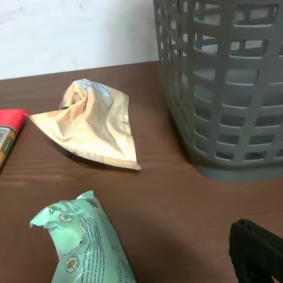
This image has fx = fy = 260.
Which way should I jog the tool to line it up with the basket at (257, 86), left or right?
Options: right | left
right

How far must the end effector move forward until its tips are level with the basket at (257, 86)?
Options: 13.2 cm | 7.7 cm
13.2 cm

